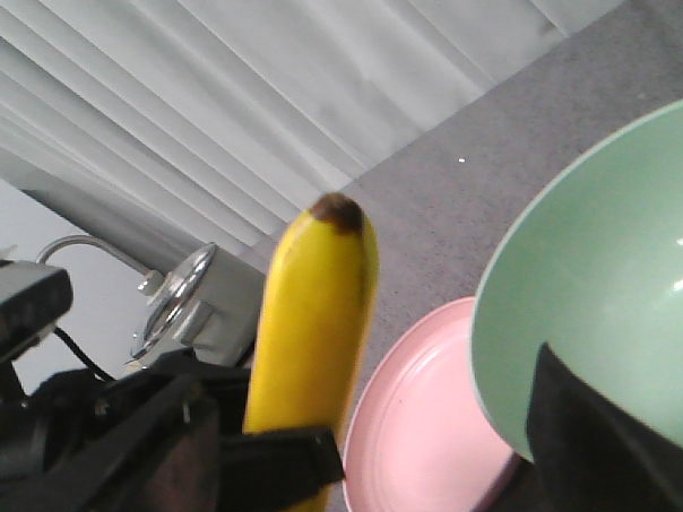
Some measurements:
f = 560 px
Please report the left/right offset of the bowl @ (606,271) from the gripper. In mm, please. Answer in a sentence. I need to move sideways to line up with the bowl @ (606,271), and the move is 146 mm right.
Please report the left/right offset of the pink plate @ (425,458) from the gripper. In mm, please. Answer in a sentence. I need to move sideways to line up with the pink plate @ (425,458), and the move is 46 mm right.
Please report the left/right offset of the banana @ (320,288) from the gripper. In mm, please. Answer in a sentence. I need to move sideways to line up with the banana @ (320,288), and the move is 15 mm left.
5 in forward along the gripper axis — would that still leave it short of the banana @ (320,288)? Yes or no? No
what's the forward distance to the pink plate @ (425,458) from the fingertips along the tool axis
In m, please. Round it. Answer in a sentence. The gripper's remaining advance to be level with the pink plate @ (425,458) is 0.25 m.
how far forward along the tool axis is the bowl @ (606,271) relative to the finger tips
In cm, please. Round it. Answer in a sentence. The remaining forward travel before the fingers are even with the bowl @ (606,271) is 22 cm.
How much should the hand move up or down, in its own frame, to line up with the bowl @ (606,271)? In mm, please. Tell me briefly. Move 56 mm down.
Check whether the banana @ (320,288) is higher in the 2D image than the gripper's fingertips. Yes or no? Yes.
